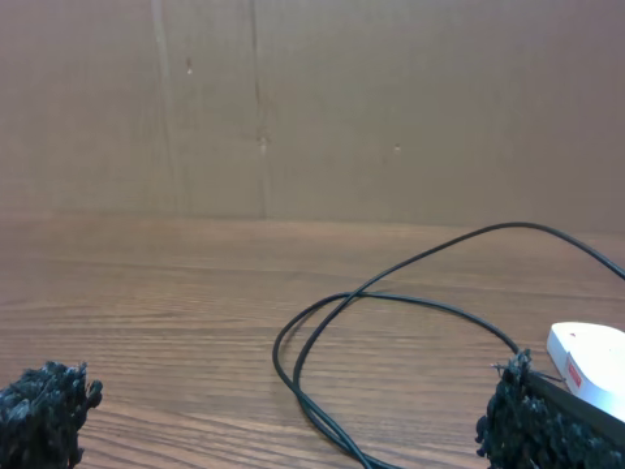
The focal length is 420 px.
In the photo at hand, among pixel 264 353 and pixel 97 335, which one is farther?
pixel 97 335

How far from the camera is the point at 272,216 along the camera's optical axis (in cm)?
65.8

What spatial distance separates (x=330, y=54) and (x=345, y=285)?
0.995 feet

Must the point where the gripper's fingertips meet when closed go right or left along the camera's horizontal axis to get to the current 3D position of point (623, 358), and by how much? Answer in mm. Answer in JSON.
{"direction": "right", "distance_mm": 209}

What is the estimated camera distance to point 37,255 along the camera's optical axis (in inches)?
22.16

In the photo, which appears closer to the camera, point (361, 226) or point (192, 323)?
point (192, 323)

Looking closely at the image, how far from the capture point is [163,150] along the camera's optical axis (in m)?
0.640

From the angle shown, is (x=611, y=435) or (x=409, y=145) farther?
(x=409, y=145)

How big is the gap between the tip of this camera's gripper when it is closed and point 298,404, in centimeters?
24.9

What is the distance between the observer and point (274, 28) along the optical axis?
1.801ft

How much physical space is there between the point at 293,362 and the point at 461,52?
425 mm

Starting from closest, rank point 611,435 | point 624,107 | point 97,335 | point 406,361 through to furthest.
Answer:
1. point 611,435
2. point 406,361
3. point 97,335
4. point 624,107

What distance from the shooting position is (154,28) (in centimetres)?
57.0

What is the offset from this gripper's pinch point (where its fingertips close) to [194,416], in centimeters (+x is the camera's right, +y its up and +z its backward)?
(-8.5, -10.3, -22.0)

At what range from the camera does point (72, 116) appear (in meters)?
0.640

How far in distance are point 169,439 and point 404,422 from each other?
169 millimetres

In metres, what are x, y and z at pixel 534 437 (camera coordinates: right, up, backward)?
(0.043, -0.039, -0.083)

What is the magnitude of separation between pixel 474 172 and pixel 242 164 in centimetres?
33.0

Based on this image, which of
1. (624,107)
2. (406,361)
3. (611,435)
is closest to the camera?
(611,435)

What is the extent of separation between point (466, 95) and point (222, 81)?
12.97 inches

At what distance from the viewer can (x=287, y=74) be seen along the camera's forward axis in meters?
0.570

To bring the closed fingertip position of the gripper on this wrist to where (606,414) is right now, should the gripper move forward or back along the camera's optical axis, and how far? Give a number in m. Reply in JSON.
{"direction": "back", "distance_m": 0.023}

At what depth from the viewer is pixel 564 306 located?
435 mm

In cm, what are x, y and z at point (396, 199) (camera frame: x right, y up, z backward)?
(12.0, 5.0, -61.8)

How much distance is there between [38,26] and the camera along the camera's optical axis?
1.940ft

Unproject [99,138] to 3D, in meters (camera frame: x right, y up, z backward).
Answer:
(-0.336, 0.151, -0.648)

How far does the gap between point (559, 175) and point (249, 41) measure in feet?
1.475
